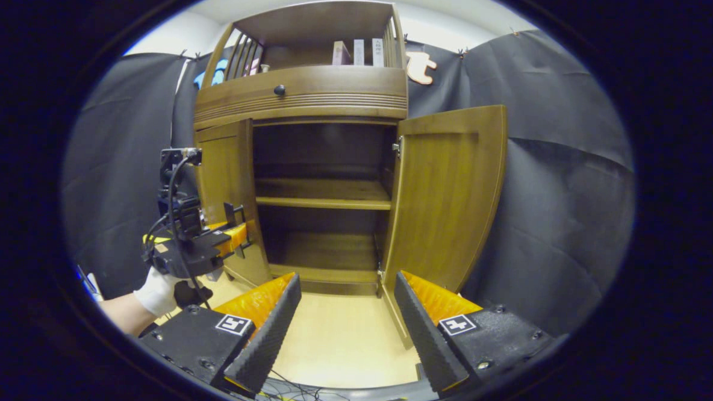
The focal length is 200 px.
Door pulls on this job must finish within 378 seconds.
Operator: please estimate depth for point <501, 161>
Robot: Approximately 0.145 metres.
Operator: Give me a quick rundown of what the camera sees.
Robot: A brown wooden piece of furniture stands in the middle with two doors open, showing empty space inside. Black and orange gripper jaws are in the foreground, and a gloved hand with a second gripper-like device is on the left. Dark fabric hangs around the area, and the floor is light colored.
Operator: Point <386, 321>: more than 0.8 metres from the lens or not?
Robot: no
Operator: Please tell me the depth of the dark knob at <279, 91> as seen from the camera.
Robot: Looks like 0.338 metres.
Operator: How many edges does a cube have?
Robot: 12 edges
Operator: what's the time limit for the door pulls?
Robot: 378 seconds
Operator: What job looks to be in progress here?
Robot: Someone appears to be opening or closing the cabinet doors with hand-held grippers.
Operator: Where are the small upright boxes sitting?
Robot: On the open top section of the cabinet
